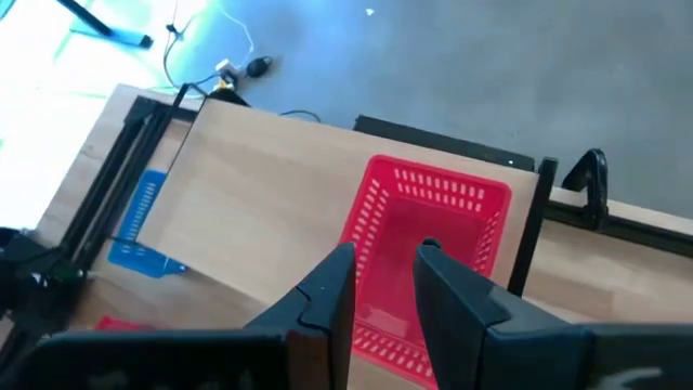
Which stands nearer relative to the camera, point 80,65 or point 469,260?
point 469,260

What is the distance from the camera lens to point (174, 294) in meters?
0.545

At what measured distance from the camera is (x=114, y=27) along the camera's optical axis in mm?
2292

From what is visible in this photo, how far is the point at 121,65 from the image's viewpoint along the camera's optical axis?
2162 mm

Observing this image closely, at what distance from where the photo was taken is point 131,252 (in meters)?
0.535

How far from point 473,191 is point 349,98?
4.620 ft

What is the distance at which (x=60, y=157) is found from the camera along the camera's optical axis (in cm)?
89.8

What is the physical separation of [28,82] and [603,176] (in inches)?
124.08

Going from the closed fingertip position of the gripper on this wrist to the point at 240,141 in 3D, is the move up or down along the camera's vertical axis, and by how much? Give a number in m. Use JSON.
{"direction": "up", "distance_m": 0.084}

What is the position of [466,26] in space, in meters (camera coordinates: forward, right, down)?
(1.557, 0.512, -0.760)

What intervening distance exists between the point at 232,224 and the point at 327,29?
166.0 cm

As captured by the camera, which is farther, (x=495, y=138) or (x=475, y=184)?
(x=495, y=138)

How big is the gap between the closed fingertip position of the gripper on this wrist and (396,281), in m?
0.213

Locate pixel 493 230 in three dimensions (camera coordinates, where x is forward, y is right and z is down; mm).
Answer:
(268, 109, 26)

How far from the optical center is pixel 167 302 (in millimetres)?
544

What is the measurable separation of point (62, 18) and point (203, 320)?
9.948ft

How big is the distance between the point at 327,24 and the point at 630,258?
5.758 feet

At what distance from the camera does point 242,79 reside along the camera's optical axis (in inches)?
72.51

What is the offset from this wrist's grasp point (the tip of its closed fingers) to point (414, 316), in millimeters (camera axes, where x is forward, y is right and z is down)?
(190, 43, 84)

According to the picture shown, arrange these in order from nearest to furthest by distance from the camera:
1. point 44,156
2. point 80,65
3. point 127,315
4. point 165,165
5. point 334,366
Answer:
point 334,366 → point 127,315 → point 165,165 → point 44,156 → point 80,65

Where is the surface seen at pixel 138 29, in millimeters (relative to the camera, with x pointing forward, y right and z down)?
(2230, -1375, -1072)

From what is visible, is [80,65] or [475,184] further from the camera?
[80,65]

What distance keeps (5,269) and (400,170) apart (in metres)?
0.639

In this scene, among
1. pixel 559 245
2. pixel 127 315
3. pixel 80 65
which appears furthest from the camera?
pixel 80 65

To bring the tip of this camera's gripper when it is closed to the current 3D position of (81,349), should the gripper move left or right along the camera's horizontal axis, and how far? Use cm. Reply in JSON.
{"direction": "left", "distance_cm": 3.7}

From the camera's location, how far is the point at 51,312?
1.861ft

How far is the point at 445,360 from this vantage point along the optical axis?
7.9 centimetres
